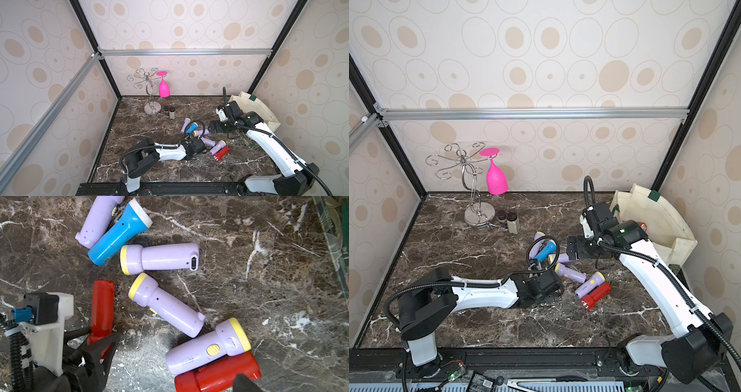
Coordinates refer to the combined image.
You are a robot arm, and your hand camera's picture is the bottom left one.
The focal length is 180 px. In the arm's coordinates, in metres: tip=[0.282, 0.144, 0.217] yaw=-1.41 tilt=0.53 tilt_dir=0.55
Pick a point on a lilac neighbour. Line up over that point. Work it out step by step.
Lilac neighbour: at (208, 344)
Spot straight below the gripper: (177, 324)
Gap right in the picture ≈ 0.044 m
Gap up in the picture ≈ -0.024 m
Picture right, in the arm's axes = (cos(yaw), sin(yaw)) = (cos(-1.41), sin(-1.41)) = (0.160, -0.987)
Picture up, in the arm's axes = (-sin(yaw), cos(yaw)) = (0.987, 0.160)
Move = gap right × picture right + gap up × picture up = 0.044 × (0.160, -0.987) + (-0.024) × (0.987, 0.160) = (-0.017, -0.047) m
Target = tip + move = (0.282, 0.144) + (-0.017, -0.047) = (0.265, 0.097) m
Length of the move = √((-0.017)² + (-0.047)²) = 0.050 m
Lined up before the move (within 0.02 m)? 0.050 ≥ 0.02, so no
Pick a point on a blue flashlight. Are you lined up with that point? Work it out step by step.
Blue flashlight: at (119, 231)
Spot straight below the gripper: (177, 324)
Gap right in the picture ≈ -0.091 m
Gap up in the picture ≈ 0.133 m
Picture right, in the arm's axes = (cos(yaw), sin(yaw)) = (cos(-1.41), sin(-1.41)) = (0.160, -0.987)
Picture up, in the arm's axes = (-sin(yaw), cos(yaw)) = (0.987, 0.160)
Move = gap right × picture right + gap up × picture up = -0.091 × (0.160, -0.987) + 0.133 × (0.987, 0.160) = (0.117, 0.111) m
Target = tip + move = (0.282, 0.144) + (0.117, 0.111) = (0.399, 0.255) m
Length of the move = √(0.117² + 0.111²) = 0.161 m
Lined up (within 0.02 m)? 0.161 ≥ 0.02, so no
